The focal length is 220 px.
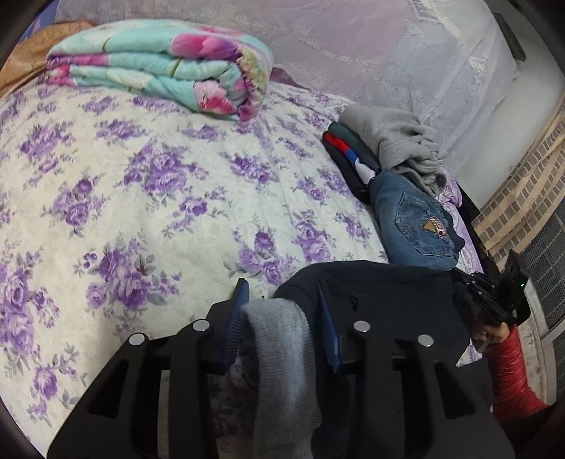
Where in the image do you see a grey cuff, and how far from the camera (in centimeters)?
[283, 339], 8.6 centimeters

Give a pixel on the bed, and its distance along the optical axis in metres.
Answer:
[159,177], 0.147 metres

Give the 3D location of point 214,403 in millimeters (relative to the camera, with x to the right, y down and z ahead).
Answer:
(-31, 82, 77)

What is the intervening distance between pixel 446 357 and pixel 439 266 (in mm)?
268

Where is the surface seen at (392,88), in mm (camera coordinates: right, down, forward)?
(381, -488, 542)

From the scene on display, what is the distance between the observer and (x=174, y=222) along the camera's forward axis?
131 millimetres

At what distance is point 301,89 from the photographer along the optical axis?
567 millimetres

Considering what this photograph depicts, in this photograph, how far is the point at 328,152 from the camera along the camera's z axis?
1.380 feet

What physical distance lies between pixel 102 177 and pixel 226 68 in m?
0.21

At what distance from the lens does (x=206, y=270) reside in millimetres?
122

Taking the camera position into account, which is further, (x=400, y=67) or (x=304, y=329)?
(x=400, y=67)

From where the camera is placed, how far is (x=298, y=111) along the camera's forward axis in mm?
497

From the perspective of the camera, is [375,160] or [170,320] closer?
[170,320]

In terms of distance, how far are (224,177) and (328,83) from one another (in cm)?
61.7

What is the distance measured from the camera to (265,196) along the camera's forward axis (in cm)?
19.3

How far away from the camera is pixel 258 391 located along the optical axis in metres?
0.09

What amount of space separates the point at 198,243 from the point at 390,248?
9.33 inches

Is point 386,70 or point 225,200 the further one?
point 386,70

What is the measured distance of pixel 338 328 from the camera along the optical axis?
75 millimetres
